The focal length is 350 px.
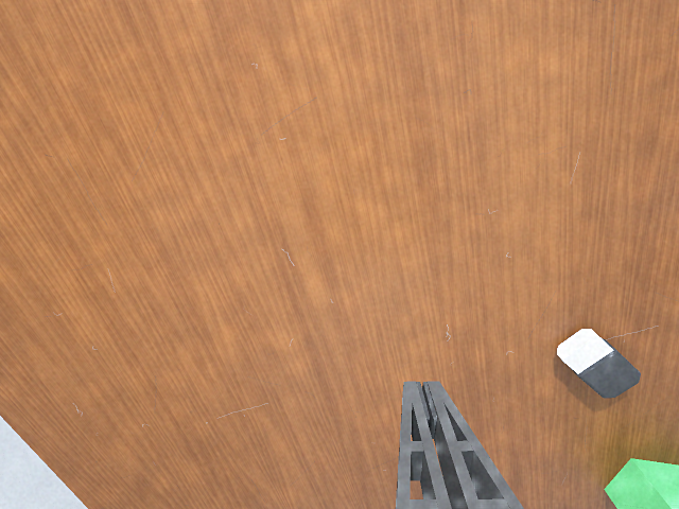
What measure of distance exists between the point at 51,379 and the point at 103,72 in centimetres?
16.9

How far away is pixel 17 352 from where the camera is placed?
0.190 m

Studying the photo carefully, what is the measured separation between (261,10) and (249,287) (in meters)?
0.116

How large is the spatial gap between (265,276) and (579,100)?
0.503 ft

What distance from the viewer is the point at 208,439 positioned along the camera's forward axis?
0.726 ft

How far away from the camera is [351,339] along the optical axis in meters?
0.190

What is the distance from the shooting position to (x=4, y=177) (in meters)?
0.150

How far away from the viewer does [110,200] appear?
155mm

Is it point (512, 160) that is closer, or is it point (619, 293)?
point (512, 160)

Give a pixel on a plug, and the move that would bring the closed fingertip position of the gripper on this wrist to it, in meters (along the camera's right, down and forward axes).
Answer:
(598, 364), offset (0.108, 0.010, 0.064)

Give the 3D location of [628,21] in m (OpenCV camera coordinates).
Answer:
(0.106, -0.085, 0.129)

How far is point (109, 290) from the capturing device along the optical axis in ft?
0.572

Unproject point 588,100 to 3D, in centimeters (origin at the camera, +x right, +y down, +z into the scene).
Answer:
(9.9, -6.1, 14.0)

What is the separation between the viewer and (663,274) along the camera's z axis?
17.5cm

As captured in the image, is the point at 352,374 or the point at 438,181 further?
the point at 352,374

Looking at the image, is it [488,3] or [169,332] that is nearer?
[488,3]

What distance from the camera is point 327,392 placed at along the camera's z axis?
8.10 inches

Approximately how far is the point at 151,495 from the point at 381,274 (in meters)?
0.230
